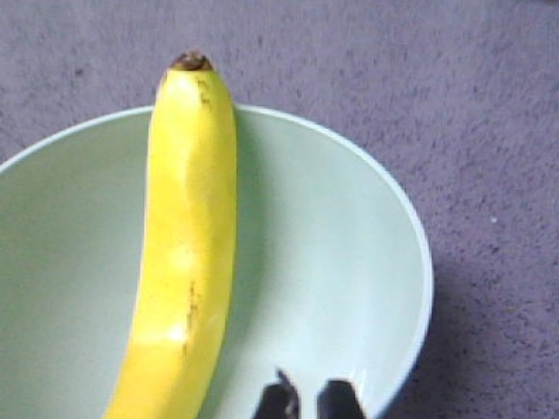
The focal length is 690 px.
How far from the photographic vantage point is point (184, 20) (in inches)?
22.36

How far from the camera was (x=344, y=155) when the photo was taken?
0.305 m

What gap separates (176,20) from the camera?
56.9 cm

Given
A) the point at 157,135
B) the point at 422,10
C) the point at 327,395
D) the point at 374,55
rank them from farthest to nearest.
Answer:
the point at 422,10 > the point at 374,55 > the point at 157,135 > the point at 327,395

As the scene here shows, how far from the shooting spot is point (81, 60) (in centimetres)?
53.5

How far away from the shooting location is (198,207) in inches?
11.76

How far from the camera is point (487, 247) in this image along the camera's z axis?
38.5 centimetres

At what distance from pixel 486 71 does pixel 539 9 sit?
0.101m

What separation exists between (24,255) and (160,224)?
6.6cm

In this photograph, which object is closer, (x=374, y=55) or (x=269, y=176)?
(x=269, y=176)

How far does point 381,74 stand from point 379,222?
0.237m

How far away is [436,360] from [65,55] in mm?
367

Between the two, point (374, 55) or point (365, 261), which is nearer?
point (365, 261)

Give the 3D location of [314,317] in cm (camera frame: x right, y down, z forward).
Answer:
(1.7, 5.2, 33.2)

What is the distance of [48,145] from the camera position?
0.315m

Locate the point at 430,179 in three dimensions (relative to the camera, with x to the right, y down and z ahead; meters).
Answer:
(0.094, -0.019, 0.427)

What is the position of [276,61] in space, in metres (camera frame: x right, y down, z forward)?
(-0.002, -0.110, 0.522)

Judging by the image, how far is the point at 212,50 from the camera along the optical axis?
0.536m

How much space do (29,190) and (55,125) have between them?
17.8 cm

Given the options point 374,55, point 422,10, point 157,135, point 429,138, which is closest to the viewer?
point 157,135

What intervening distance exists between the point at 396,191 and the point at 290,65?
26.0 centimetres

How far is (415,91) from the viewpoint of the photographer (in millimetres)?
490

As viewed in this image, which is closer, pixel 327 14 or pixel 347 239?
pixel 347 239
